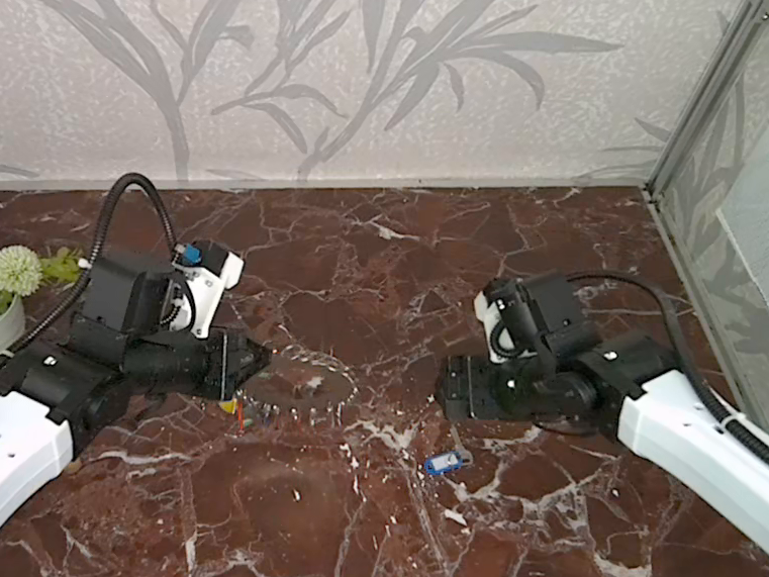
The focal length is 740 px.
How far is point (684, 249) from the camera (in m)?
1.218
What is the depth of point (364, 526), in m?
0.882
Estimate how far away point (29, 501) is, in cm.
89.8
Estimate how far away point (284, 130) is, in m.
1.209
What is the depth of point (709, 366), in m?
1.030
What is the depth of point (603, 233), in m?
1.187
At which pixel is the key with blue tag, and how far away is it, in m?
(451, 461), 0.926 m
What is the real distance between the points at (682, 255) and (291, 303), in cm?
65.3
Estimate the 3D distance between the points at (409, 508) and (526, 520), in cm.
13.9
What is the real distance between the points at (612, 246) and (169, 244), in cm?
78.7
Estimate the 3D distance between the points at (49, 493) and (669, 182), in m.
1.082
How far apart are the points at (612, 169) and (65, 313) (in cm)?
102.2
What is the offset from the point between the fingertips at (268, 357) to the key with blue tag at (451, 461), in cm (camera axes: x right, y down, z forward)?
22.6, 15.2, 15.7
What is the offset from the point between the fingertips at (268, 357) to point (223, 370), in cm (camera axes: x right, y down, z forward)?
-3.9, -0.3, -10.2
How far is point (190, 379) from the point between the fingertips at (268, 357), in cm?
11.8
